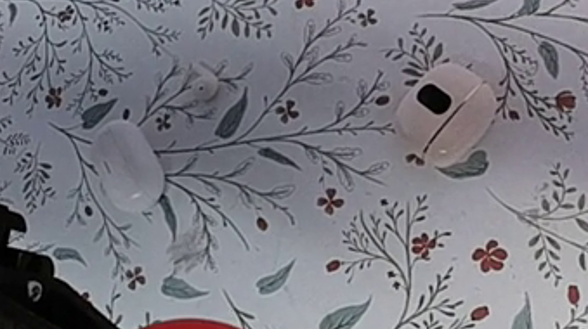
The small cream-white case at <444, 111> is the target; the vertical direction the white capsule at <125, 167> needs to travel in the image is up.
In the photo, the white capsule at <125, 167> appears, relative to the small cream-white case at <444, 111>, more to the left.
